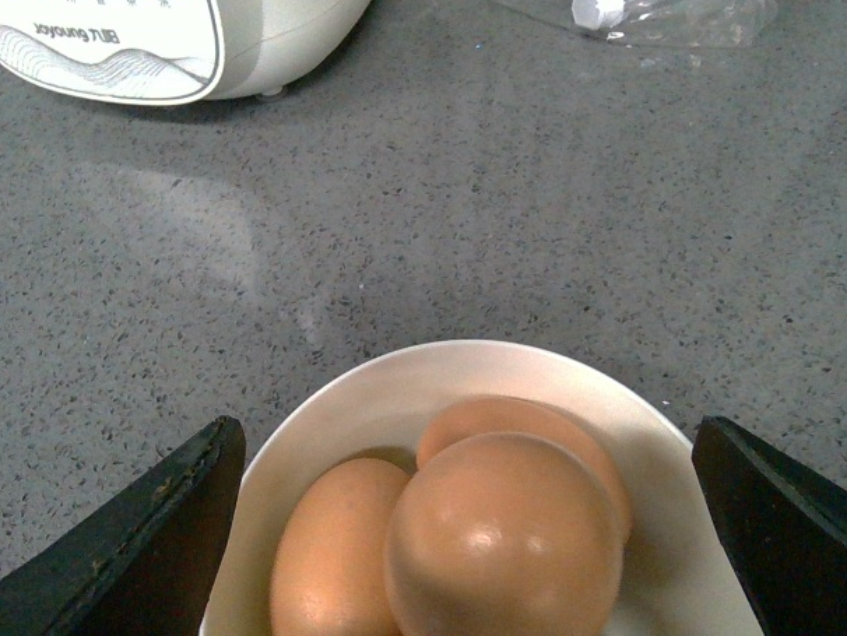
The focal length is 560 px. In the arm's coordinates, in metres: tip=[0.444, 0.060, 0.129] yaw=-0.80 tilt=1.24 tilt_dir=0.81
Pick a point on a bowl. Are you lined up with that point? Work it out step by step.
Bowl: pixel (679, 590)
Spot straight below the gripper: (456, 432)
Gap right in the picture ~ 0.050 m
Gap up in the picture ~ -0.014 m
Picture right, in the arm's axes = (cos(yaw), sin(yaw)) = (cos(-0.80), sin(-0.80)) = (0.697, -0.717)
Picture up, in the arm's axes = (-sin(yaw), cos(yaw)) = (0.717, 0.697)
Move = gap right * picture right + gap up * picture up = 0.050 * (0.697, -0.717) + (-0.014) * (0.717, 0.697) = (0.025, -0.046) m
Goal = tip + move = (0.444, 0.060) + (0.025, -0.046) = (0.469, 0.014) m
Length of the move = sqrt(0.025**2 + (-0.046)**2) = 0.052 m
Lined up (within 0.02 m)? 0.052 >= 0.02, so no
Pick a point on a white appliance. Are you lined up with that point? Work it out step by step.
White appliance: pixel (118, 34)
Spot straight below the gripper: (456, 432)
Gap right in the picture ~ -0.139 m
Gap up in the picture ~ 0.196 m
Picture right, in the arm's axes = (cos(yaw), sin(yaw)) = (cos(-0.80), sin(-0.80)) = (0.697, -0.717)
Picture up, in the arm's axes = (-sin(yaw), cos(yaw)) = (0.717, 0.697)
Move = gap right * picture right + gap up * picture up = -0.139 * (0.697, -0.717) + 0.196 * (0.717, 0.697) = (0.044, 0.236) m
Goal = tip + move = (0.444, 0.060) + (0.044, 0.236) = (0.488, 0.296) m
Length of the move = sqrt(0.044**2 + 0.236**2) = 0.240 m
Lined up (within 0.02 m)? 0.240 >= 0.02, so no
